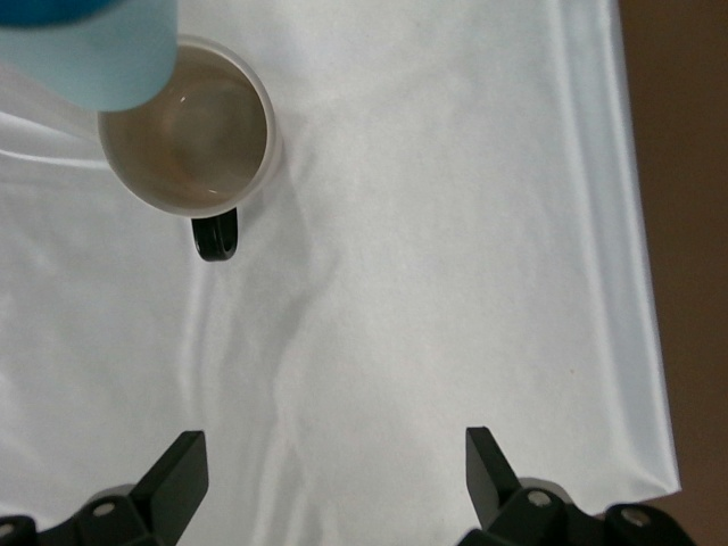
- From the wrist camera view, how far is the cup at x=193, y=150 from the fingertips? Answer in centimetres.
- 23.9 cm.
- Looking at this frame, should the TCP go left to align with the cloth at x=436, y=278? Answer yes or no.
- No.
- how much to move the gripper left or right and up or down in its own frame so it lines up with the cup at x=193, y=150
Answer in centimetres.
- 11.1 cm to the left and 13.0 cm up.
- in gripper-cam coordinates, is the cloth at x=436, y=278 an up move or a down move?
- Up.
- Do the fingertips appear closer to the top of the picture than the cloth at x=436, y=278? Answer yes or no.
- No.
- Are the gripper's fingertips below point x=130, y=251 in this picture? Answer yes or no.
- Yes.
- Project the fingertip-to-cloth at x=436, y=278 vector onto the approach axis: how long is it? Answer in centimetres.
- 19.5 cm.
